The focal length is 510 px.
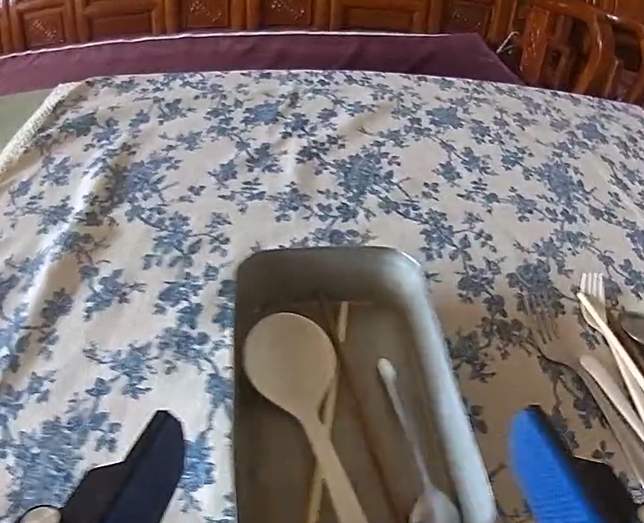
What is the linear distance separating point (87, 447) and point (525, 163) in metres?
0.530

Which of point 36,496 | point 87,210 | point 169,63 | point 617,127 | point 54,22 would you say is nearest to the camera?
point 36,496

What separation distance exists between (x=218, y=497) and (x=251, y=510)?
0.021 metres

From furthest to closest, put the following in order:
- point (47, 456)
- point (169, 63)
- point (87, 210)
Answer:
point (169, 63) → point (87, 210) → point (47, 456)

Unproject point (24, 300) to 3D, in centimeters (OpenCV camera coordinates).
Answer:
(-24.3, 2.9, 36.1)

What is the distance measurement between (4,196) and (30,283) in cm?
16.5

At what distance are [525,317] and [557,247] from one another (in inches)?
4.33

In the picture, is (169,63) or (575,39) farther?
(169,63)

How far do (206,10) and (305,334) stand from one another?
1.194 metres

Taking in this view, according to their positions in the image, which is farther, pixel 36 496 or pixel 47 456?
pixel 47 456

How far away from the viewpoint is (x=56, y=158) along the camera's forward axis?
52.6 cm

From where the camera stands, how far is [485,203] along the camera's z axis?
19.05 inches

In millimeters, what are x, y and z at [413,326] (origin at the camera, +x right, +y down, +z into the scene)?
(64, 46, 350)

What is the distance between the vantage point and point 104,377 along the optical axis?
318 mm

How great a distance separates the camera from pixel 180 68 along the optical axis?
39.91 inches

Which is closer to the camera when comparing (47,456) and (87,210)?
(47,456)

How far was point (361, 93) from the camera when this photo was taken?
0.667 metres

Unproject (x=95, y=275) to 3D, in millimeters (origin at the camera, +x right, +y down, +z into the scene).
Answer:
(-187, 10, 389)

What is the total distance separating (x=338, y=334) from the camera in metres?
0.348

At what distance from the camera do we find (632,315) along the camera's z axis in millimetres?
379

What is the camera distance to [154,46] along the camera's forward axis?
1134mm

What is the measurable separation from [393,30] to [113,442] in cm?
128.4

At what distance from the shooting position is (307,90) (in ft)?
2.186
